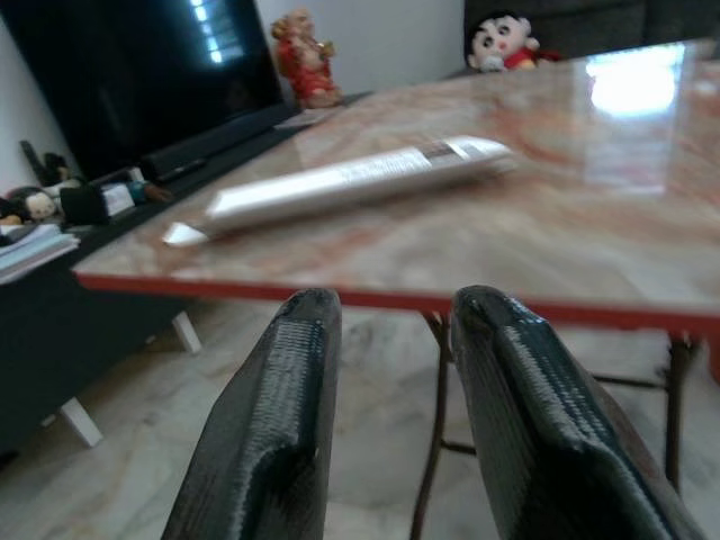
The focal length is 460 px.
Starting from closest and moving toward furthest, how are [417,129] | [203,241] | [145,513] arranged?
1. [203,241]
2. [417,129]
3. [145,513]

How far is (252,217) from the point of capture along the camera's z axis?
42.0cm

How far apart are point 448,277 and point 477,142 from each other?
18.5cm

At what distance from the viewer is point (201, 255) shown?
1.398 feet

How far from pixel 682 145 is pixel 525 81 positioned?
0.467 m

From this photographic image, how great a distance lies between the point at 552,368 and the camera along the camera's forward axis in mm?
65

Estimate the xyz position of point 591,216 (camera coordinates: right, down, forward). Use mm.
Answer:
(170, -38, 336)

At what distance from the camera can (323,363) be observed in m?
0.068

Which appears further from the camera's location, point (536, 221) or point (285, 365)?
point (536, 221)

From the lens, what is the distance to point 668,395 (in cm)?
71.3

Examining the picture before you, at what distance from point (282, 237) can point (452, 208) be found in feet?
0.511

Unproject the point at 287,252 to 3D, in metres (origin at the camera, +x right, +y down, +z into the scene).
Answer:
(-0.064, -0.014, 0.392)

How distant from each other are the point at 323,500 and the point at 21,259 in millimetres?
1122

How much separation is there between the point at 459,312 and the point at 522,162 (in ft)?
1.347

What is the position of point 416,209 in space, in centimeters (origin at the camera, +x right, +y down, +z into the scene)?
(5.0, -5.3, 41.5)

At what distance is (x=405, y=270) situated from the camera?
324 millimetres

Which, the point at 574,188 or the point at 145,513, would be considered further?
the point at 145,513

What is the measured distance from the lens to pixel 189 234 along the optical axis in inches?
18.70

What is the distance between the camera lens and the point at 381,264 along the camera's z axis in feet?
1.106

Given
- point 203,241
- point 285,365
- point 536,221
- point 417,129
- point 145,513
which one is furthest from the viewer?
point 145,513

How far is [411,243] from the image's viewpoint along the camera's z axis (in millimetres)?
359

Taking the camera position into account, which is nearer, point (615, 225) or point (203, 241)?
point (615, 225)

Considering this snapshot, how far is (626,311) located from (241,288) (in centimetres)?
26.4
